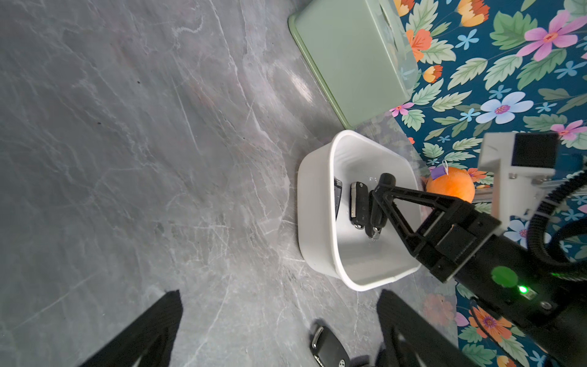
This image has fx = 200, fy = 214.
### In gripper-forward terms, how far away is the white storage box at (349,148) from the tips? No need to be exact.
8 inches

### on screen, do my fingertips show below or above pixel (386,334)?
above

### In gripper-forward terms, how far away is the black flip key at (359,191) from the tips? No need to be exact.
9 inches

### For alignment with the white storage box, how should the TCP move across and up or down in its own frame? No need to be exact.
right by 3 inches, up by 0 inches

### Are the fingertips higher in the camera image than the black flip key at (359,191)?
no

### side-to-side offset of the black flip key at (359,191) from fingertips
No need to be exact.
right by 5 inches

